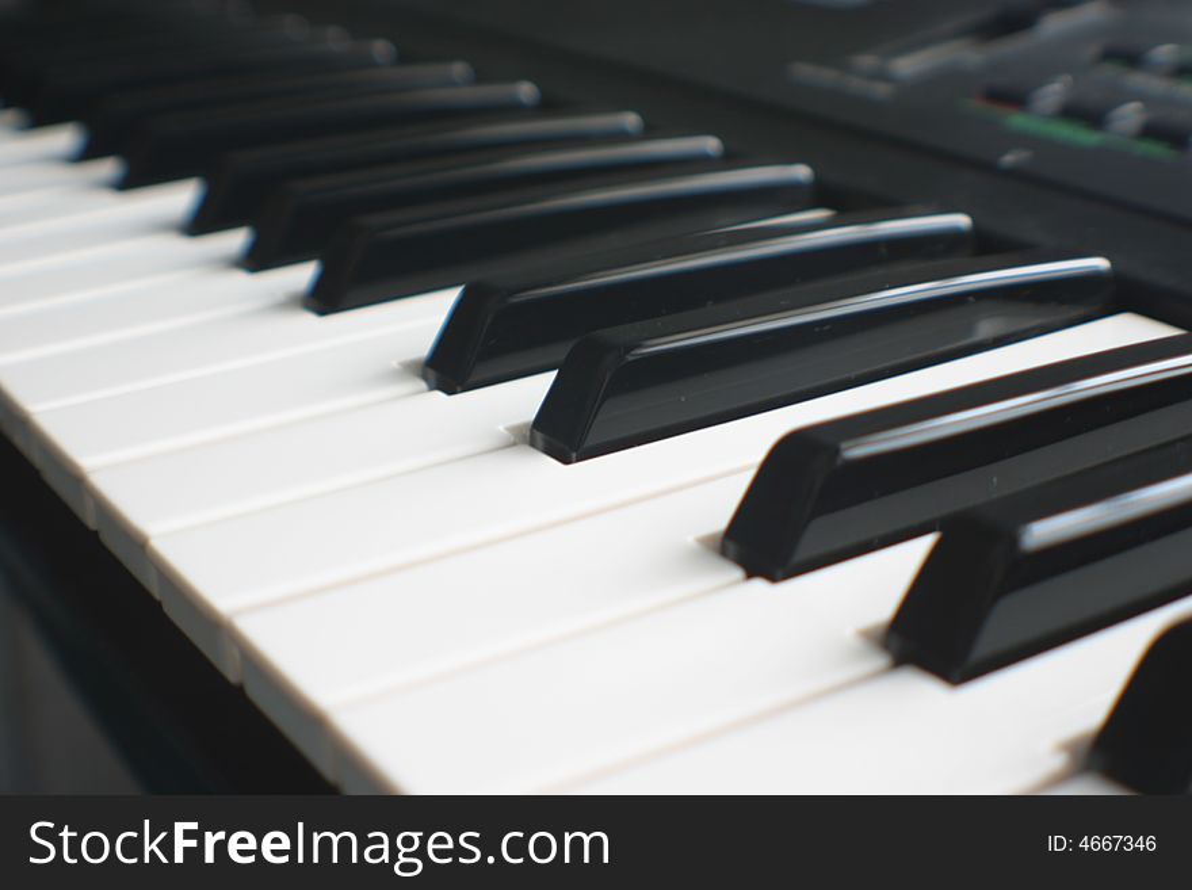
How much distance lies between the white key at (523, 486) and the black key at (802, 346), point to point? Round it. It's about 5 centimeters.
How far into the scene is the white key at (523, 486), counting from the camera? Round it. About 27 centimeters from the camera.
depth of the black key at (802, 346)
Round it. The camera is 29 centimeters from the black key at (802, 346).
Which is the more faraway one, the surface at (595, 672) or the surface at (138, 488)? The surface at (138, 488), by depth.
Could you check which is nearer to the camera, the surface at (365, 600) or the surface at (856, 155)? The nearer one is the surface at (365, 600).
